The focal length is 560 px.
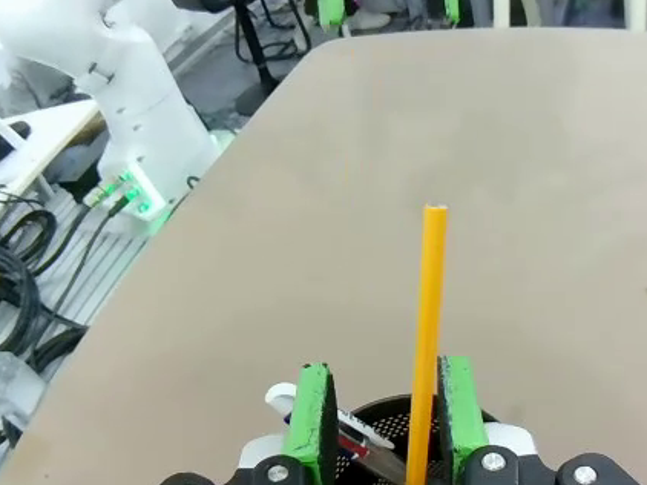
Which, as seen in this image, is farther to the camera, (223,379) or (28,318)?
(28,318)

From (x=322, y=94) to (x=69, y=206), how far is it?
53.1 centimetres

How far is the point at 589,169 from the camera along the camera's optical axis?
0.376m

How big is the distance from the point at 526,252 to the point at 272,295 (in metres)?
0.175

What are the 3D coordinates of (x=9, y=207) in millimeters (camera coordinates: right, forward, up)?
(-551, 869, 66)

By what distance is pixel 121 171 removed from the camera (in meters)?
0.728

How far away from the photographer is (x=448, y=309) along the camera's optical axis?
13.01 inches

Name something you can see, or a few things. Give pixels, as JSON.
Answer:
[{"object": "yellow pencil", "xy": [420, 367]}]

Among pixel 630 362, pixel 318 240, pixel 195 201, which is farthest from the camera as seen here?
pixel 195 201

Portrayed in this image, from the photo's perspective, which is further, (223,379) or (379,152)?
(379,152)

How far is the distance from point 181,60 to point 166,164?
2.544 m

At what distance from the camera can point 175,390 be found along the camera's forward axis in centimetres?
35.1

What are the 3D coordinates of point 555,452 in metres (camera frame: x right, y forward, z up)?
(0.113, 0.244, -0.103)

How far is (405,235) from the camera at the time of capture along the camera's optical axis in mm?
388

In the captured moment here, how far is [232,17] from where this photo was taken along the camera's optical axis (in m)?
3.231

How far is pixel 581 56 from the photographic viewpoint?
0.494 metres

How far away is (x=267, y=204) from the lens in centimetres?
46.5

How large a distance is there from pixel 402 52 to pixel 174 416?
458mm
